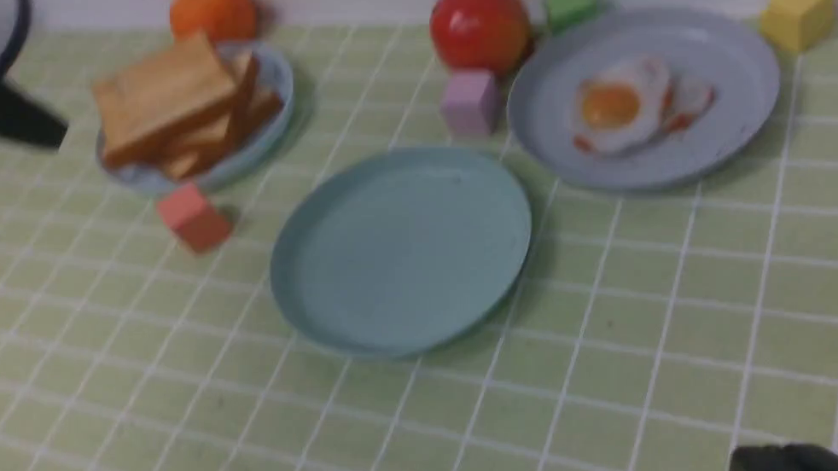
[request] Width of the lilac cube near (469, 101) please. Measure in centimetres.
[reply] about 4 centimetres
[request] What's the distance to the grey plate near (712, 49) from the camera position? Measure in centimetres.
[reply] about 57 centimetres
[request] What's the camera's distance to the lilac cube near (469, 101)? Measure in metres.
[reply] about 0.57 metres
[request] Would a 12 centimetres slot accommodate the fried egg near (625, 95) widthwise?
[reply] yes
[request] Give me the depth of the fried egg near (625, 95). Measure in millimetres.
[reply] about 549 millimetres
